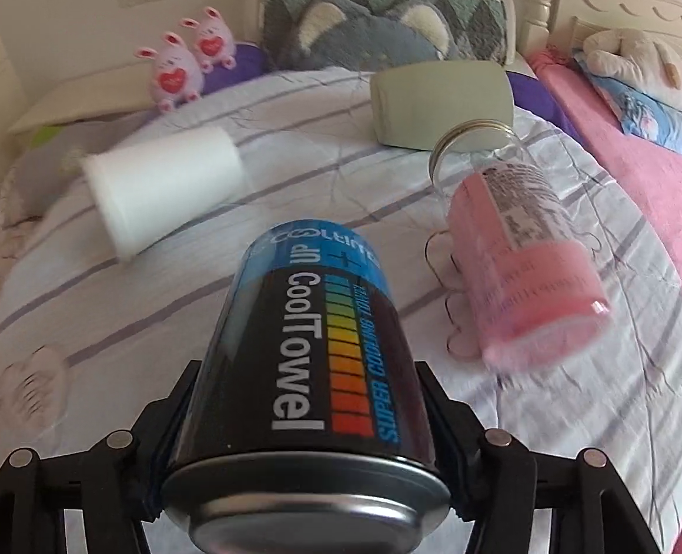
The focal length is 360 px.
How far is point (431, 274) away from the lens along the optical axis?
0.21m

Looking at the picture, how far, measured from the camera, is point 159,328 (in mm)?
179

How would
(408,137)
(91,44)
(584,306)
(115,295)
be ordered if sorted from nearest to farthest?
1. (584,306)
2. (115,295)
3. (408,137)
4. (91,44)

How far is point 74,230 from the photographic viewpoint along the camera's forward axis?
8.73 inches

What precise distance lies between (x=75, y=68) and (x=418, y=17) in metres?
1.47

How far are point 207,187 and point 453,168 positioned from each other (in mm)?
180

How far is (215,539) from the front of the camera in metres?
0.06

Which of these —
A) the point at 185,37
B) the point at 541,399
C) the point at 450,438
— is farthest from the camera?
the point at 185,37

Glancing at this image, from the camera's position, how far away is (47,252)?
0.21m

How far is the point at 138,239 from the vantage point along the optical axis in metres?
0.18

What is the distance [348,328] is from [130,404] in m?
0.13

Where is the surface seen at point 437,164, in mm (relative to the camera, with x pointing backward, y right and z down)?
(-215, 62, -70)

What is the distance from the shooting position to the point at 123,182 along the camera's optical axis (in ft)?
0.54

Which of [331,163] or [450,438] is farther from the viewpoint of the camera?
[331,163]

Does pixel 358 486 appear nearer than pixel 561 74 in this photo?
Yes

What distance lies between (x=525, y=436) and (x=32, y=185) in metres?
1.27

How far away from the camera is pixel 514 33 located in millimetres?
748

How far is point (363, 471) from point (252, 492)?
21 millimetres

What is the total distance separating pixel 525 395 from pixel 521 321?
5.5 centimetres

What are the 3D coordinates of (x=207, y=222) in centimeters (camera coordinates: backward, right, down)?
(-22.6, -8.7, -3.6)

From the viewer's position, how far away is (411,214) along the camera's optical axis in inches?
9.22

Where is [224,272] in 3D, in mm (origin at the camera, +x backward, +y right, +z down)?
(-203, -67, -2)

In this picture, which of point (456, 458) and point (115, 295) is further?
point (115, 295)
